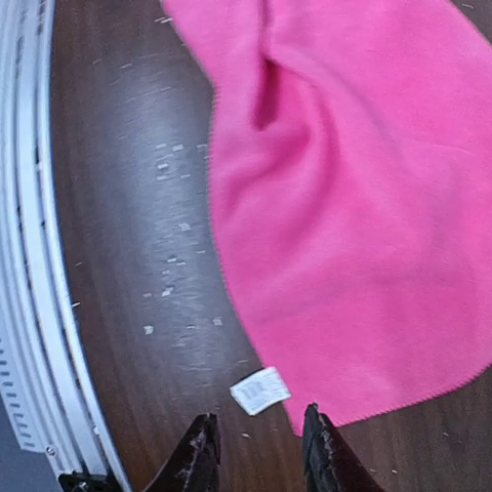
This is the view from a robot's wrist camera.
[request] Give the along-axis distance from the fingertip plane to the pink towel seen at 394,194. Answer in millimetres. Answer in a sentence.
[reply] It's 144 mm.
[request] How big is the sideways gap from the hand to the pink towel, and which way (millimetres)? Tell me briefly.
[reply] Roughly 86 mm right.
[request] How far would the fingers have to move in a straight line to touch the white label seen at 262,390 (millimetres)? Tell me briefly.
[reply] Around 139 mm to the white label seen at 262,390.
[request] What is the up/down distance the TCP must travel in the tool frame to align with the pink towel (millimetres)? Answer in a sentence.
[reply] Jog 32 mm up.
